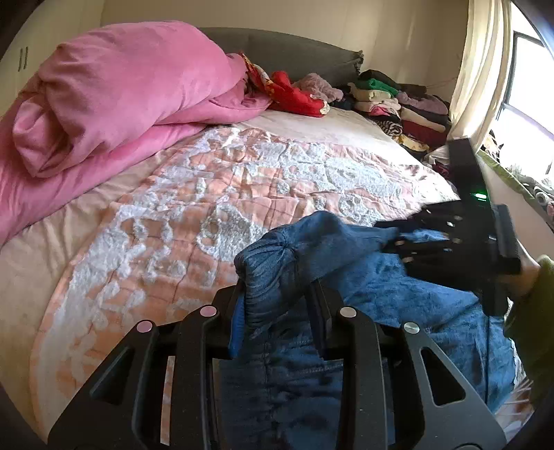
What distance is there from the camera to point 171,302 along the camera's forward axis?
17.4cm

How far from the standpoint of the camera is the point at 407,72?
1.677 m

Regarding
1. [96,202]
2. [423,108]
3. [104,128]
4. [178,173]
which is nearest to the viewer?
[104,128]

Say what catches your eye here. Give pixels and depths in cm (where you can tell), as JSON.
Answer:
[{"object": "blue jeans", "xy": [398, 294]}, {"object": "pink duvet", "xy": [114, 93], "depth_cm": 17.4}, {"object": "bed", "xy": [173, 208], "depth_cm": 23.9}]

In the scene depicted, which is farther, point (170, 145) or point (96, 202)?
point (170, 145)

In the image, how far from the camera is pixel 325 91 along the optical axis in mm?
1393

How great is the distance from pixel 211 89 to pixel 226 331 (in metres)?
0.475

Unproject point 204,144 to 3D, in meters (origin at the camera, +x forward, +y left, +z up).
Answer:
(0.444, 0.164, 0.175)

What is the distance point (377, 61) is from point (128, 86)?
2.500 metres

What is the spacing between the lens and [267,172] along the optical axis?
370 millimetres

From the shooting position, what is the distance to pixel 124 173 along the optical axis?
0.331 meters

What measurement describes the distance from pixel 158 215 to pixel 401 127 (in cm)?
179.1

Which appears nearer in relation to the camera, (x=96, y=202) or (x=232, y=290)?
(x=232, y=290)

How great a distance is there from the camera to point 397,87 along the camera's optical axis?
4.480 feet

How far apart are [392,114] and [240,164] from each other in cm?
158.9

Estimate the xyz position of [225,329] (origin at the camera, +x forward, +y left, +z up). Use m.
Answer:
(0.068, 0.018, -0.039)

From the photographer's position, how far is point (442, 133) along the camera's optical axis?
52.89 inches

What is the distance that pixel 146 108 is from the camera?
0.234 meters
